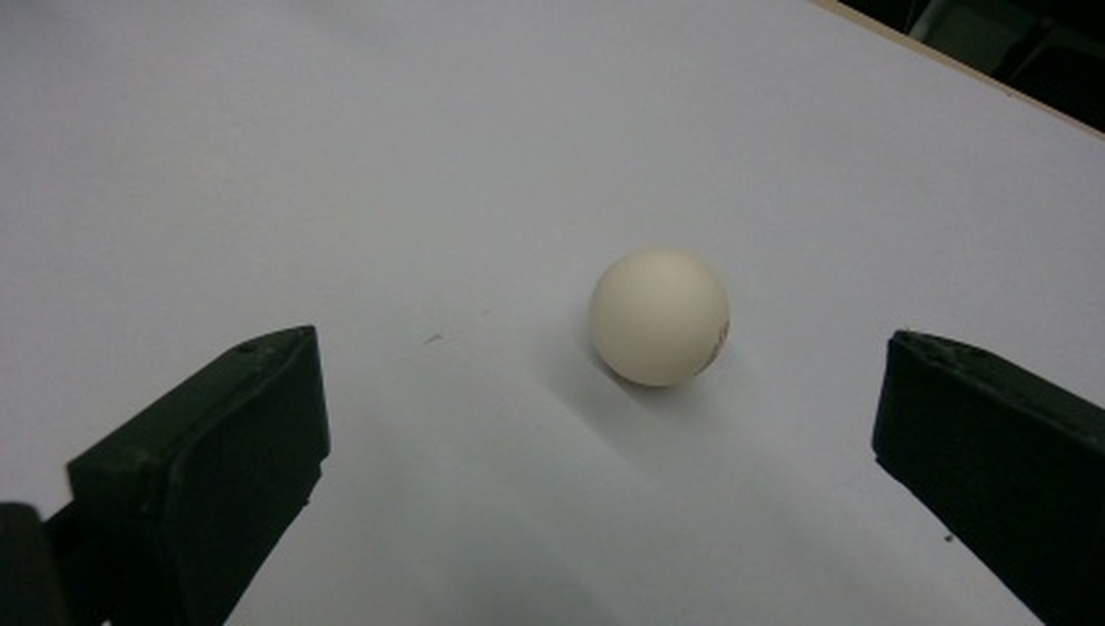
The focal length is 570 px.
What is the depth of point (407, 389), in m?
0.16
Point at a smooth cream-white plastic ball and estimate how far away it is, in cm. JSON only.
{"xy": [658, 298], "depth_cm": 14.8}
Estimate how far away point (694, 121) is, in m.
0.27
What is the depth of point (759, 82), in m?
0.30
